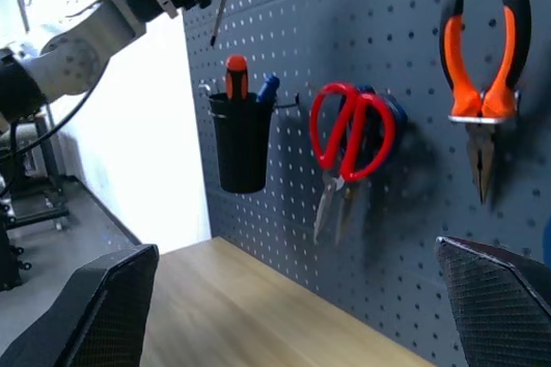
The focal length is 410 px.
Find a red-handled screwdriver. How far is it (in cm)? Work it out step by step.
Pixel: (237, 64)
Edge pixels: (237, 55), (237, 101)
Size in pixels = 101 - 55 = 46 px
Actual size ~ 4.7 cm
Depth = focal length * actual size / size in pixels = 410 * 4.7 / 46 = 41.9 cm
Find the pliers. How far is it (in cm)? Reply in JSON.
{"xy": [480, 111], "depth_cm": 28.1}
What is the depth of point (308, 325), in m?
0.524
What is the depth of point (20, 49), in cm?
34.2
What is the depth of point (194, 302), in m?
0.598
